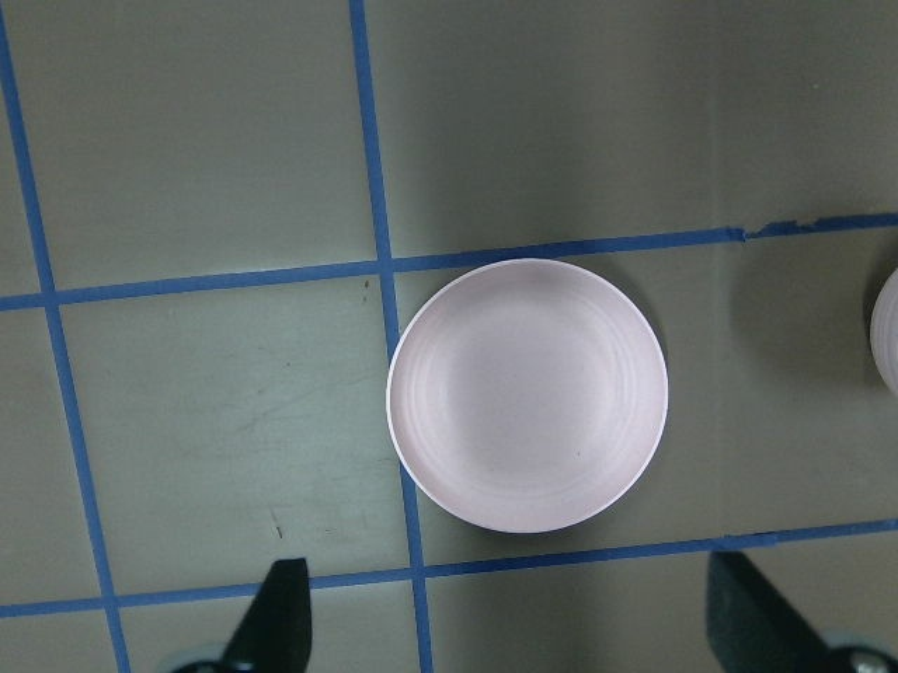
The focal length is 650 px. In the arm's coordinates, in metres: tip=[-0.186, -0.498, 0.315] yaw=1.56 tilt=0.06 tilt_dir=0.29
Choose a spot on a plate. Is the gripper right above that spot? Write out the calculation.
Plate: pixel (528, 379)
Spot straight below the gripper: (461, 344)
Error right in the image: about 0.049 m
Error up in the image: about -0.027 m
Image right, in the arm's axes = (cos(yaw), sin(yaw)) = (cos(1.56), sin(1.56)) = (0.011, 1.000)
Image up, in the arm's axes = (-sin(yaw), cos(yaw)) = (-1.000, 0.011)
Move = error right * image right + error up * image up = 0.049 * (0.011, 1.000) + (-0.027) * (-1.000, 0.011) = (0.028, 0.049) m
Goal = tip + move = (-0.186, -0.498) + (0.028, 0.049) = (-0.158, -0.449) m
Length of the move = sqrt(0.028^2 + 0.049^2) = 0.056 m
Lined up (within 0.02 m)? 0.056 >= 0.02, so no
